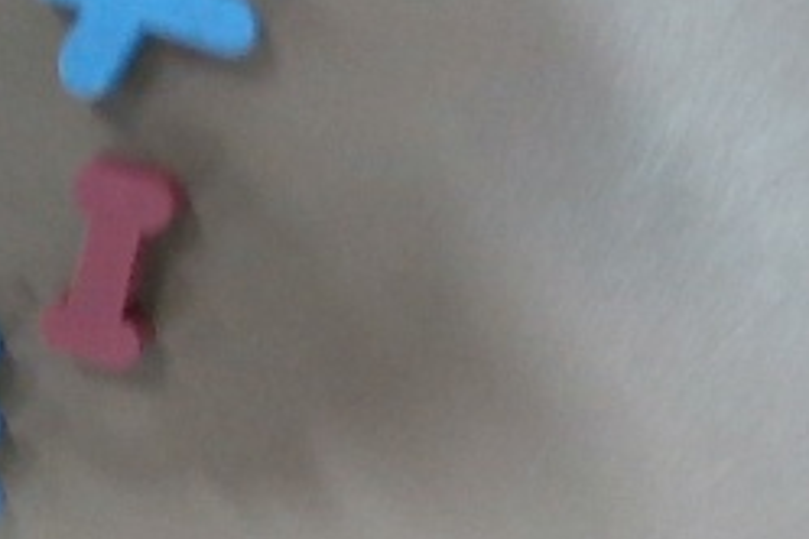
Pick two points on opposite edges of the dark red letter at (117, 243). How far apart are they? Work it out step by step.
Real size ≈ 3.5 cm
Opposite edges: (85, 366), (140, 159)
Size in the image = √((140 − 85)² + (366 − 159)²) = 214 px
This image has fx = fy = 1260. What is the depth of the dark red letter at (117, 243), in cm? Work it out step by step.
Distance from the camera = focal length × real size ÷ size in the image = 1260 × 3.5 ÷ 214 = 20.6 cm
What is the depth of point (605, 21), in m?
0.19
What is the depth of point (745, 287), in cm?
19.7
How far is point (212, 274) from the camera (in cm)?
20.5
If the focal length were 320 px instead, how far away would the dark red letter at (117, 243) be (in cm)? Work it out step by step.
Distance from the camera = focal length × real size ÷ size in the image = 320 × 3.5 ÷ 214 = 5.2 cm
